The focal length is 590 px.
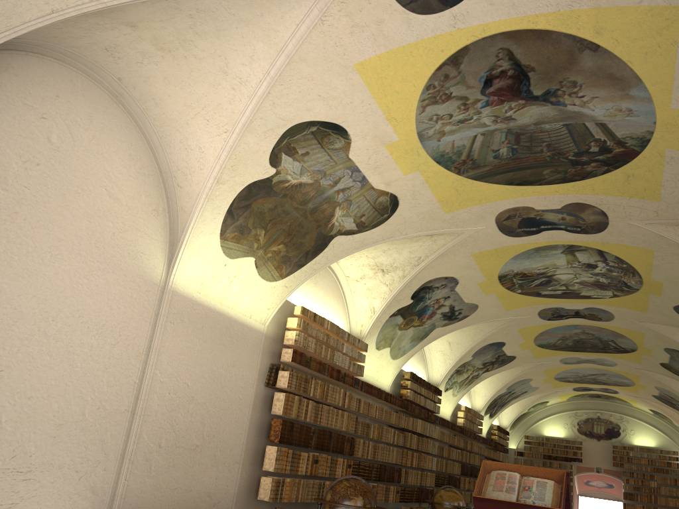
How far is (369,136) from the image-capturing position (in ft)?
33.8

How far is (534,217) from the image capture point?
13.4 m

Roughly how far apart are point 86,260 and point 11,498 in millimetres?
3265

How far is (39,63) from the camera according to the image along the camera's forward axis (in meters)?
7.92

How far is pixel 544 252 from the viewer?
15309mm

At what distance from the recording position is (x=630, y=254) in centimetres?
1426

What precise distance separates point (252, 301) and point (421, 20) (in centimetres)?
645

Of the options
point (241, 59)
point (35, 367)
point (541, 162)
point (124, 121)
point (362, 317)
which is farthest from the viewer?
point (362, 317)

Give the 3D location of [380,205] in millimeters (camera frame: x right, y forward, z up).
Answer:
(853, 12302, 1280)

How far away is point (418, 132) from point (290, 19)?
3.37 m

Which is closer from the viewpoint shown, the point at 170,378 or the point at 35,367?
the point at 35,367

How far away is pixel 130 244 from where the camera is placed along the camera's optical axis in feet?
30.6

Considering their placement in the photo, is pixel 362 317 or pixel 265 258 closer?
pixel 265 258

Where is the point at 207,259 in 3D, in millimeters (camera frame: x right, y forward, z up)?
(-2384, 10593, 122)

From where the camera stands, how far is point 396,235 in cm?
1358

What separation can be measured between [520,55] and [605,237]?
683 cm

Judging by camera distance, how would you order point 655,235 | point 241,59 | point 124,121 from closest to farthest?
point 241,59 < point 124,121 < point 655,235

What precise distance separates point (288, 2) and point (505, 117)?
4.26 m

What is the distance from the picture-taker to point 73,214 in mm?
8388

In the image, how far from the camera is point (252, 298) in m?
12.0

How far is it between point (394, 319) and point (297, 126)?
28.9 feet

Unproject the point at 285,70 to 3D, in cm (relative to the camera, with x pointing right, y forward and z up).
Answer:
(-79, 856, 285)
